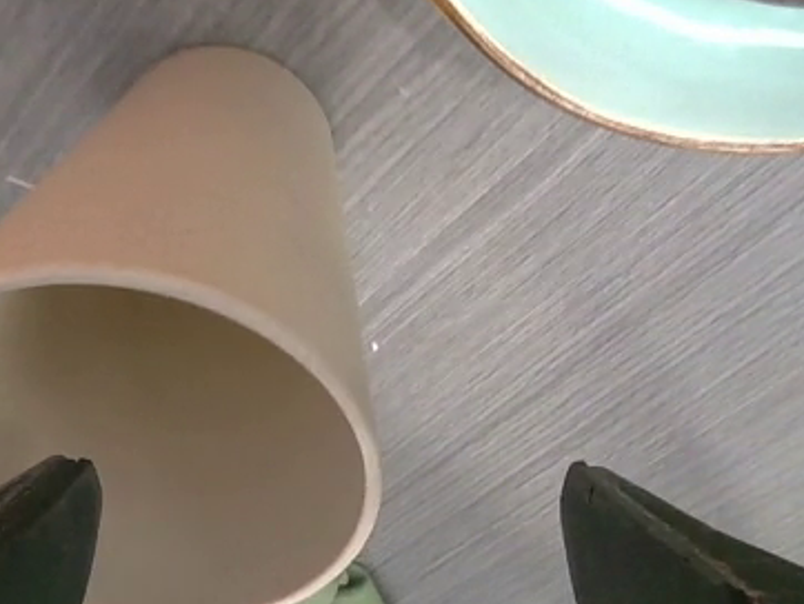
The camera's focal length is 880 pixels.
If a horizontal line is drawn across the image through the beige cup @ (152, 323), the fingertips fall below it.
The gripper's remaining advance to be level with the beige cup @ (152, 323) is 7.2 centimeters.
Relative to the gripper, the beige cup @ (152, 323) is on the left.
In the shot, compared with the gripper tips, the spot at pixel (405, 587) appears lower.
